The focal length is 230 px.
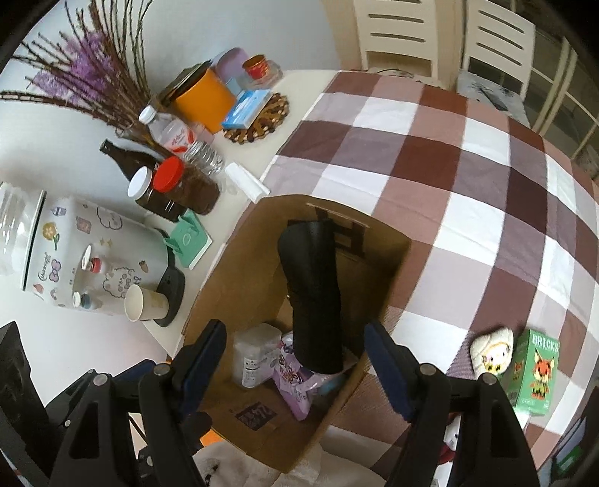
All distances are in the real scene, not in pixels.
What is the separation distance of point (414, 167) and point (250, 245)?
0.823 ft

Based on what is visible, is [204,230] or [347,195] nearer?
[347,195]

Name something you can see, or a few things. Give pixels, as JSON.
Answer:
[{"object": "white plush charm", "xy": [493, 353]}, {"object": "stickered white cooker", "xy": [91, 255]}]

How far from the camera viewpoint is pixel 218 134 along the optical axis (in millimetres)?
453

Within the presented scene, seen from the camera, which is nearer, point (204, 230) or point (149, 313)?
point (149, 313)

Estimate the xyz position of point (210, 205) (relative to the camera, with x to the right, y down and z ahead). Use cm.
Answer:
(-15.8, -6.9, 38.9)

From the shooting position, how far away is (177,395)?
6.0 centimetres

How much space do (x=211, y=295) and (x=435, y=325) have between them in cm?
25.1

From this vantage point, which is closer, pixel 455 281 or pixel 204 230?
pixel 455 281

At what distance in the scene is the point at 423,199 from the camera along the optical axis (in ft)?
0.91

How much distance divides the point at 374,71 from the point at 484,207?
0.78 metres

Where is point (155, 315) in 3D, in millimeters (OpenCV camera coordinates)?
(-246, 119, 327)

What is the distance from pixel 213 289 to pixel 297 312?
0.08m

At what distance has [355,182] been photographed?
31.7 centimetres

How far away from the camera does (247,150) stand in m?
0.41

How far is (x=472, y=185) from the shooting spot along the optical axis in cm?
25.6

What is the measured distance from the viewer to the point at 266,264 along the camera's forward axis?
0.24 metres

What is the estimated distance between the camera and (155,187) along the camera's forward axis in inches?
12.24
